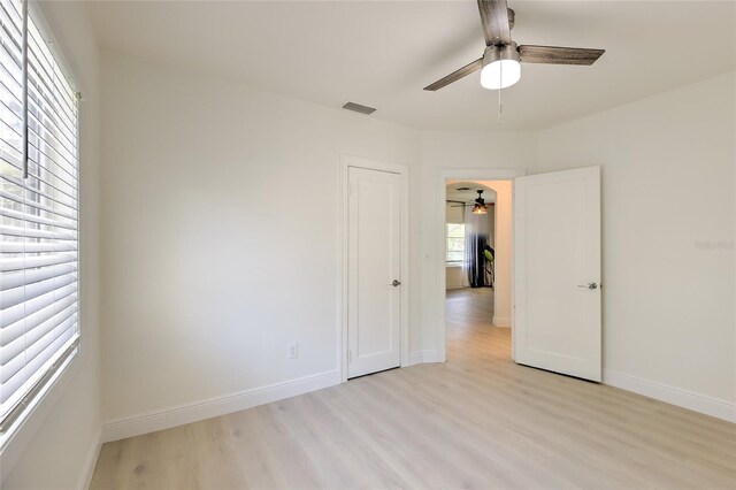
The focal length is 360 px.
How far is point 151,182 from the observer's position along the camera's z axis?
8.09ft

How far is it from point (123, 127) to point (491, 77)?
234 centimetres

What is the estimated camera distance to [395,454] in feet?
7.28

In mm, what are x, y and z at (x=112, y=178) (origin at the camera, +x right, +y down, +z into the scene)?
(-1681, -434, 2346)

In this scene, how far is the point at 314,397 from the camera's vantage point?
305 centimetres

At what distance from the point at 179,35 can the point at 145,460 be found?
2.58 meters

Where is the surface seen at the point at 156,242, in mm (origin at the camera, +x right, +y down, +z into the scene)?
(-1468, -20, 2484)

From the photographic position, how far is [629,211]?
3262mm

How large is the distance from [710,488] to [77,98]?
12.8 ft

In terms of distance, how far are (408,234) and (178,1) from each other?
2674 mm

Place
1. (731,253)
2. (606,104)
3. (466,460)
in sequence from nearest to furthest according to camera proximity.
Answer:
1. (466,460)
2. (731,253)
3. (606,104)

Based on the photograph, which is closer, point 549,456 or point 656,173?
point 549,456

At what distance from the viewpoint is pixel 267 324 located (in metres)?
2.94

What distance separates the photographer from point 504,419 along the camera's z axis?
2670mm

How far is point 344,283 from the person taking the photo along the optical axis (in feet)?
11.1

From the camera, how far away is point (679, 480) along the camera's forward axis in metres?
1.99

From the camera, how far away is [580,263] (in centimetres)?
349

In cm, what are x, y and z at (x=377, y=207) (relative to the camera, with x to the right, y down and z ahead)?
(10, -38, 362)

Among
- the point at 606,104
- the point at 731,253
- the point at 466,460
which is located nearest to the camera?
the point at 466,460

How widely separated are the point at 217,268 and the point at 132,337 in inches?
27.5

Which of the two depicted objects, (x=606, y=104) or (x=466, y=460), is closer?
(x=466, y=460)

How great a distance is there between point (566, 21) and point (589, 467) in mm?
2586

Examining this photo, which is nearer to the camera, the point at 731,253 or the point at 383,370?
the point at 731,253
